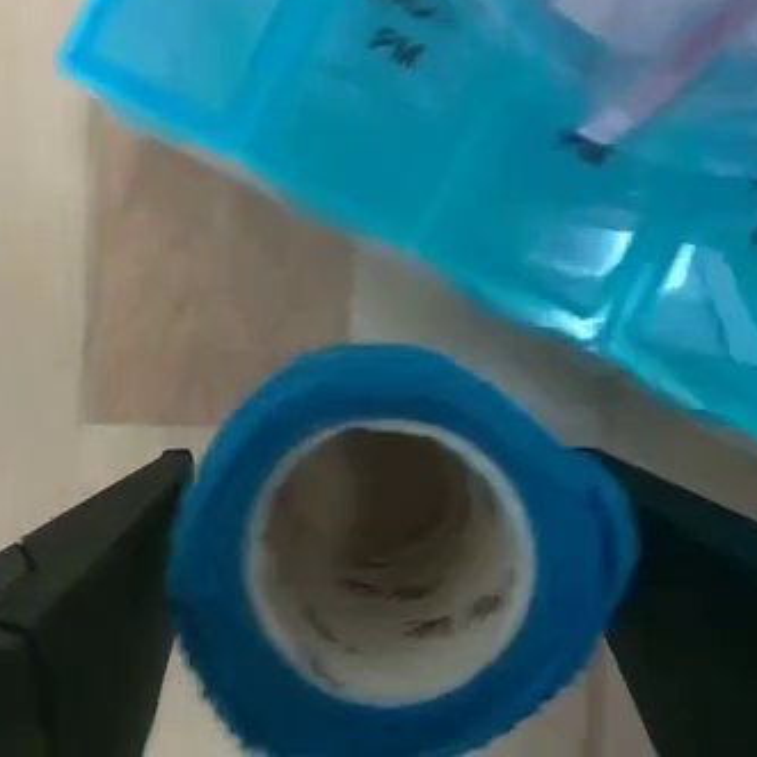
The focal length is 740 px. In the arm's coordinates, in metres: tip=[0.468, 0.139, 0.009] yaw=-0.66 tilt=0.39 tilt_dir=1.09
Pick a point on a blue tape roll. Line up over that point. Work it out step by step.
Blue tape roll: pixel (376, 540)
Going straight down, the gripper lands at: (380, 463)
Error right in the picture ≈ 0.000 m
Error up in the picture ≈ -0.013 m
Picture right, in the arm's axes = (cos(yaw), sin(yaw)) = (cos(-0.66), sin(-0.66)) = (0.790, -0.613)
Picture up, in the arm's axes = (-sin(yaw), cos(yaw)) = (0.613, 0.790)
Move = error right × picture right + error up × picture up = 0.000 × (0.790, -0.613) + (-0.013) × (0.613, 0.790) = (-0.008, -0.010) m
New position = tip + move = (0.468, 0.139) + (-0.008, -0.010) = (0.460, 0.129) m
Length of the move = √((-0.008)² + (-0.010)²) = 0.013 m
Lined up to begin with (within 0.02 m)? 0.013 < 0.02, so yes
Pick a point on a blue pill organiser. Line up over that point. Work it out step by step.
Blue pill organiser: pixel (652, 206)
Going straight down, the gripper lands at: (380, 463)
Error right in the picture ≈ 0.034 m
Error up in the picture ≈ 0.036 m
Picture right, in the arm's axes = (cos(yaw), sin(yaw)) = (cos(-0.66), sin(-0.66)) = (0.790, -0.613)
Picture up, in the arm's axes = (-sin(yaw), cos(yaw)) = (0.613, 0.790)
Move = error right × picture right + error up × picture up = 0.034 × (0.790, -0.613) + 0.036 × (0.613, 0.790) = (0.049, 0.008) m
New position = tip + move = (0.468, 0.139) + (0.049, 0.008) = (0.517, 0.147) m
Length of the move = √(0.049² + 0.008²) = 0.050 m
Lined up to begin with (within 0.02 m)? 0.050 ≥ 0.02, so no
